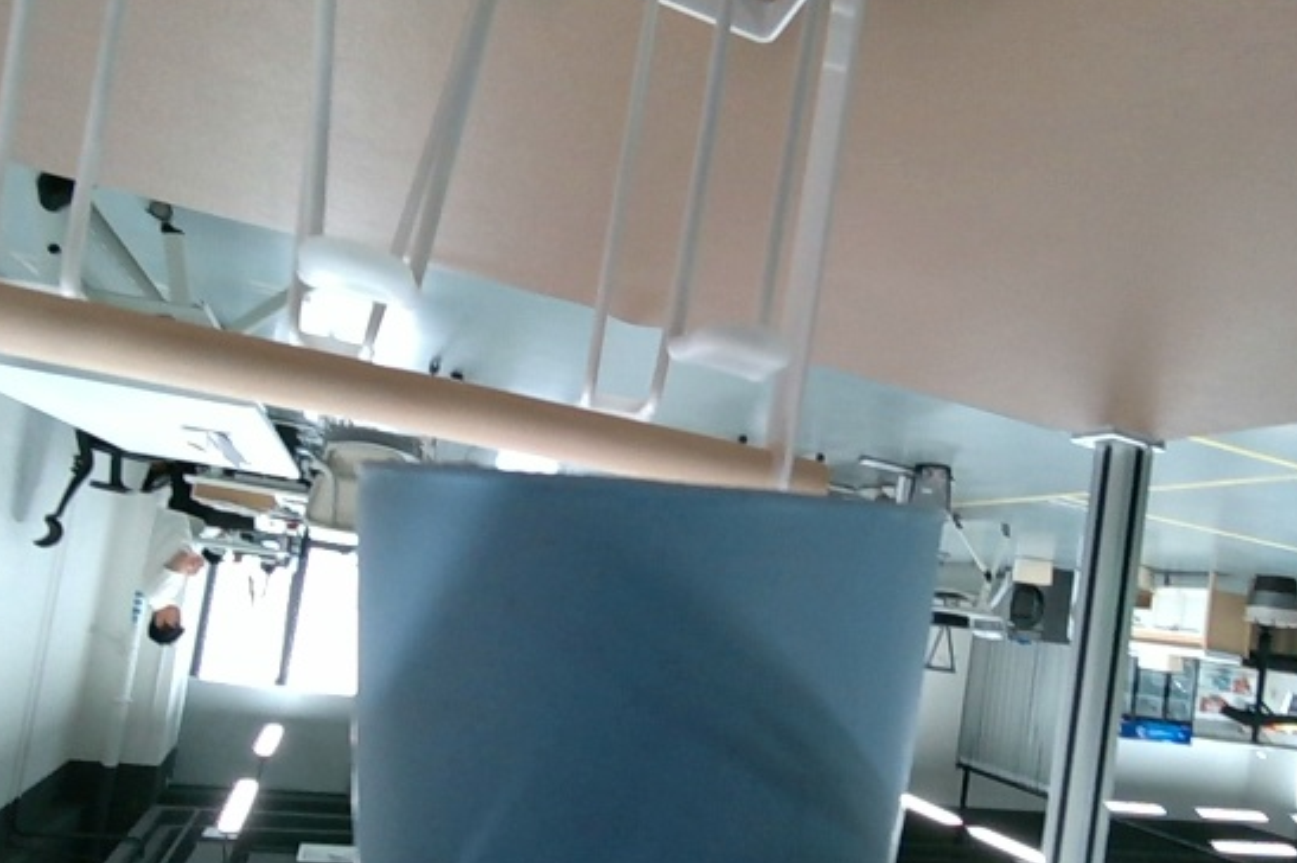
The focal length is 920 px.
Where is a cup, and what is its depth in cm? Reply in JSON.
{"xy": [639, 774], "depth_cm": 9.6}
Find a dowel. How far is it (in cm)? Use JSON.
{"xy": [288, 368], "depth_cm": 18.9}
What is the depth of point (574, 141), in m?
0.42
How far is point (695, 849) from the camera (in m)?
0.10
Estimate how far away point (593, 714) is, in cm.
9.5
